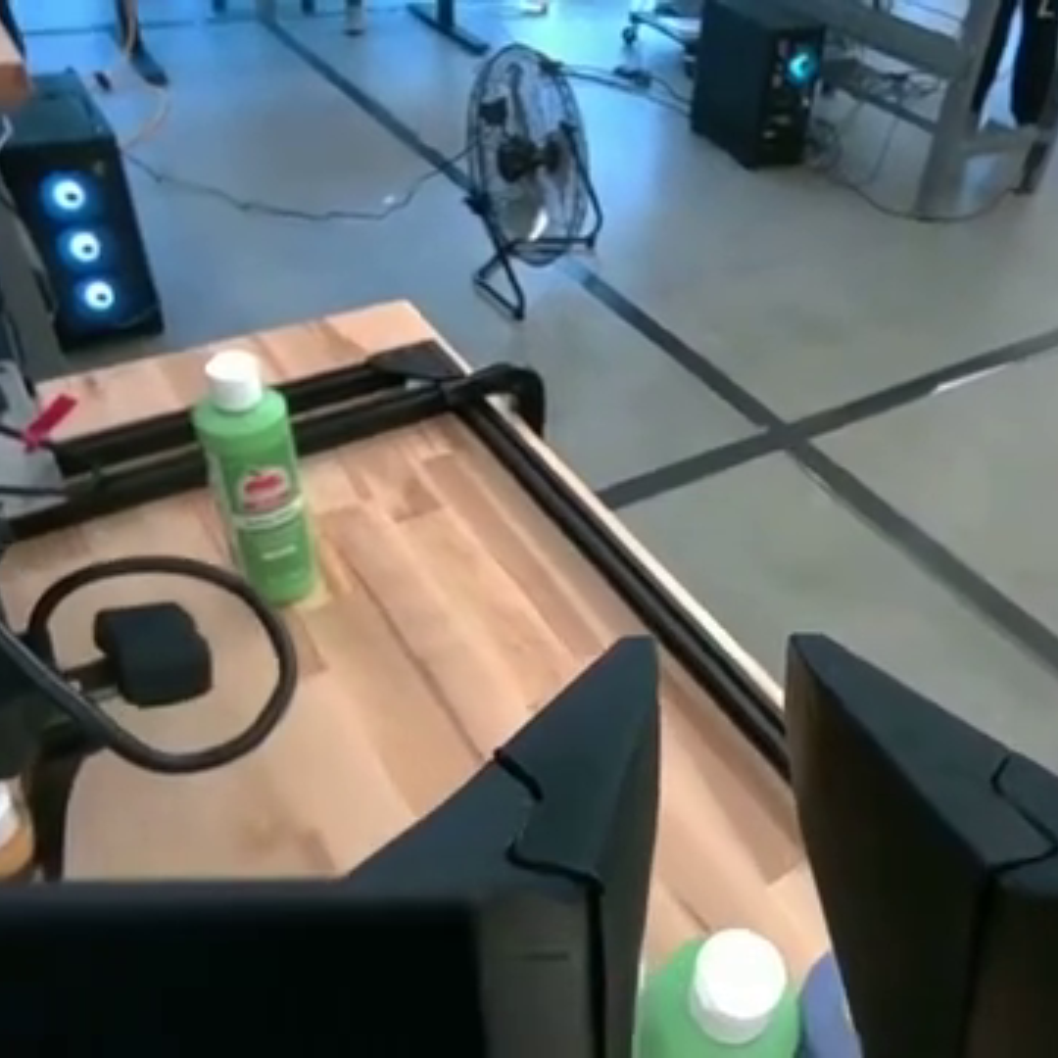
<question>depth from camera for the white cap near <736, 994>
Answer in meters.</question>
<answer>The distance from the camera to the white cap near <736, 994> is 0.288 m.</answer>
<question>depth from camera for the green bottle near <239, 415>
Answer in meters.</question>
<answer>The distance from the camera to the green bottle near <239, 415> is 0.523 m.</answer>
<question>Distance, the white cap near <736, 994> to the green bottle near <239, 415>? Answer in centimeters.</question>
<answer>The distance of the white cap near <736, 994> from the green bottle near <239, 415> is about 39.9 cm.</answer>
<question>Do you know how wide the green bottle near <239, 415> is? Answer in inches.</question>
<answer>The true width of the green bottle near <239, 415> is 1.9 in.</answer>
